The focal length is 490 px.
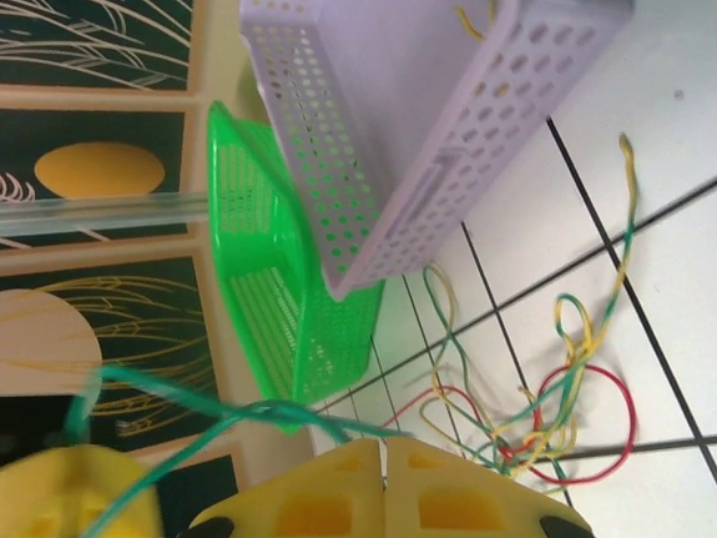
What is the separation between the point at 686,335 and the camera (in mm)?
216

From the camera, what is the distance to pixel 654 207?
22.3 centimetres

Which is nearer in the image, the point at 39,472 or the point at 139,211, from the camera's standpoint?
the point at 39,472

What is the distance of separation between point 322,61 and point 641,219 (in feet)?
1.22

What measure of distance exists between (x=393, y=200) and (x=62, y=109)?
57.0 centimetres

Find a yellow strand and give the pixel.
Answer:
(469, 26)

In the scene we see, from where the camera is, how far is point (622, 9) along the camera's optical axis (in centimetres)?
21.6

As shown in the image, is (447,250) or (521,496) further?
(447,250)

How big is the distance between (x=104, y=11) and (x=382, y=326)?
1.469 feet

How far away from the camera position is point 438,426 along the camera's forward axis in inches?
16.46

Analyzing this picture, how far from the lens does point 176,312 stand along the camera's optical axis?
2.769 ft

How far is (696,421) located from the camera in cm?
21.7

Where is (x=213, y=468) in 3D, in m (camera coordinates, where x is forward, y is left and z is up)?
(0.766, 0.226, -0.312)

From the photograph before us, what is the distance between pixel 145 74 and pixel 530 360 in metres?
0.58

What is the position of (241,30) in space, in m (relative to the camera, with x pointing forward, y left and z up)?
(0.492, 0.115, 0.234)

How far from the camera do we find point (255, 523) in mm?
63

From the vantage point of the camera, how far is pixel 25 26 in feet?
1.75

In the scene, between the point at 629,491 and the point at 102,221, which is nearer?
the point at 629,491
